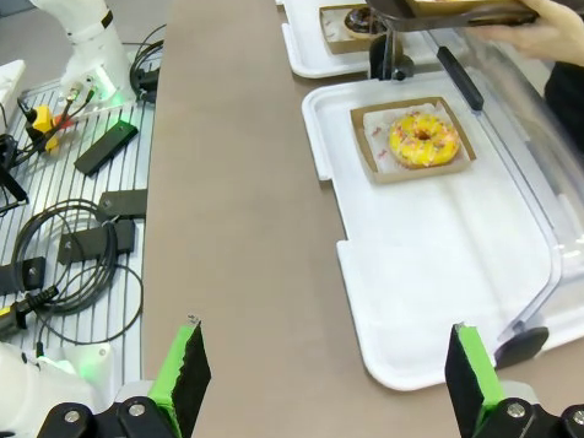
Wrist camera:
Question: Which one is deeper in the image, the point at (113, 380) or the point at (33, 223)? Reply in plain English.
Answer: The point at (33, 223) is farther.

Question: Quick sanity check: the point at (30, 297) more than 1000 millimetres out from the camera?
Answer: No

Question: Is the point at (425, 141) more distant from the camera than 1000 millimetres?
Answer: No

Question: How far does the camera sit from the point at (286, 363) in mm? A rough figure will do. Reply in plain English.
Answer: The depth is 457 millimetres.

Question: i need the depth for the point at (313, 147)
Use mm. A rough figure will do. Reply in plain English.
Answer: About 594 millimetres.

Question: What's the distance from my viewpoint to the point at (299, 398) in mm? A rough figure will do. Reply in plain English.
Answer: The depth is 434 millimetres.

